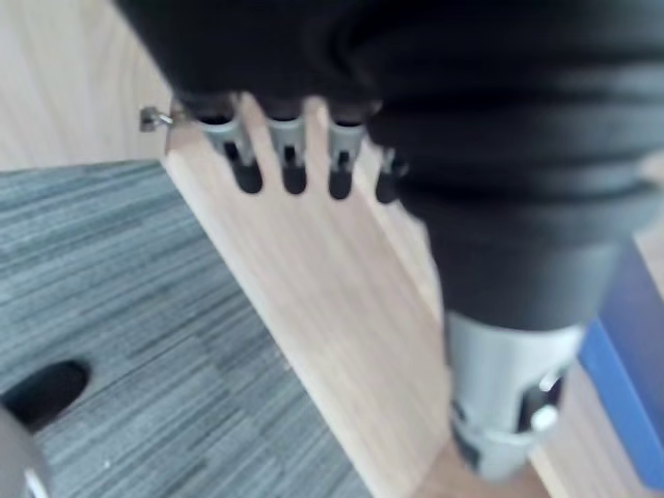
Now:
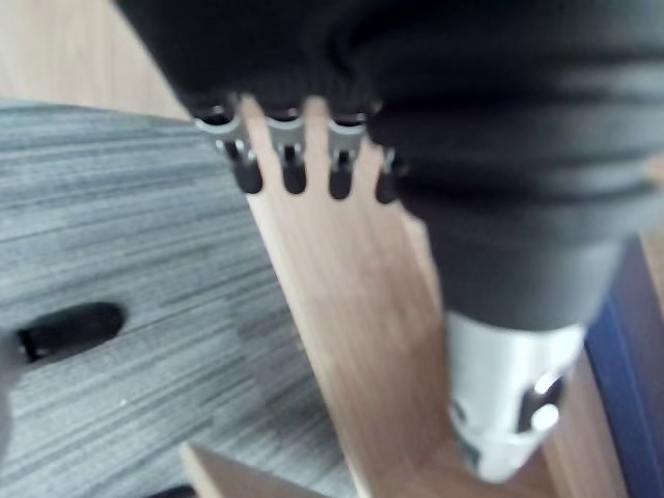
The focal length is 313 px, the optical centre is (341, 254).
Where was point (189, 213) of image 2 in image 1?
[141, 255]
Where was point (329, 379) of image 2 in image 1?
[321, 391]
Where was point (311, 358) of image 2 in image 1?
[300, 375]
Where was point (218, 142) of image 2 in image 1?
on the gripper
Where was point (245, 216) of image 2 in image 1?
[204, 245]
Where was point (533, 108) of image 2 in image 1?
on the gripper
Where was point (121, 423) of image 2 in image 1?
[110, 485]
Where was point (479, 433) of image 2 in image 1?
on the gripper
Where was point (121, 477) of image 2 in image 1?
out of view
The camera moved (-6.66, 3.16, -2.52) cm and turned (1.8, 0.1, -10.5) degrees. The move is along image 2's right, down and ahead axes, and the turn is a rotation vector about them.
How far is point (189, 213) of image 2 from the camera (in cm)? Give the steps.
In image 1: (141, 255)
Lens distortion: small
With the camera's turn undone = (141, 255) rotated by (-1.8, -0.1, 10.5) degrees = (143, 228)
Shift in x = 143 - 189 = -46 px
Pixels from centre = 143 - 341 = -198 px
Depth = (focal length * move right - pixels from centre * move ahead) / shift = (313 * (-6.66) - (-198) * (-2.52)) / (-46) = (-2084.58 - 498.96) / (-46) = -2583.54 / (-46) = 56.2 cm
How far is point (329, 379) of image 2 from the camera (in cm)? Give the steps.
In image 1: (321, 391)
Lens distortion: small
With the camera's turn undone = (321, 391) rotated by (-1.8, -0.1, 10.5) degrees = (294, 397)
Shift in x = 294 - 329 = -35 px
Pixels from centre = 294 - 341 = -47 px
Depth = (focal length * move right - pixels from centre * move ahead) / shift = (313 * (-6.66) - (-47) * (-2.52)) / (-35) = (-2084.58 - 118.44) / (-35) = -2203.02 / (-35) = 62.9 cm
